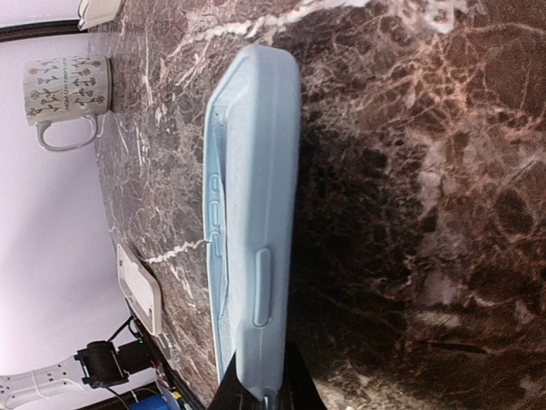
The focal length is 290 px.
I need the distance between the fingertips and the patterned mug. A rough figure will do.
14 inches
